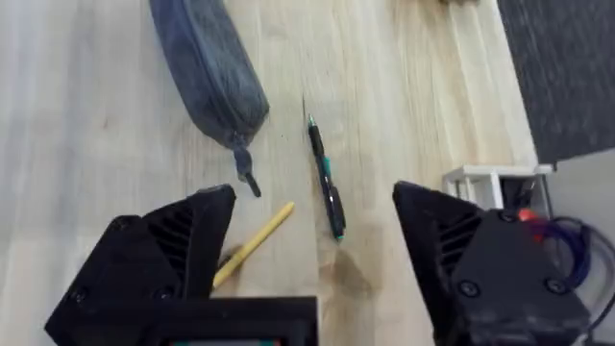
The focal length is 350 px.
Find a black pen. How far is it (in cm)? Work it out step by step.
Pixel: (327, 183)
Edge pixels: (313, 118), (341, 237)
Span in pixels = sqrt((341 - 313)^2 + (237 - 118)^2) = 122 px
Actual span: about 13.9 cm
Distance from the camera = focal length * actual span / span in pixels = 350 * 13.9 / 122 = 39.9 cm
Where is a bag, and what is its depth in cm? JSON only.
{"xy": [212, 66], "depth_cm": 31.3}
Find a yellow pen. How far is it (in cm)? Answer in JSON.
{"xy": [256, 239], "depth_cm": 35.7}
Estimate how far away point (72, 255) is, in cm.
32.4
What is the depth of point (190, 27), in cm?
31.6
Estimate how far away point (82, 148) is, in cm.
35.1
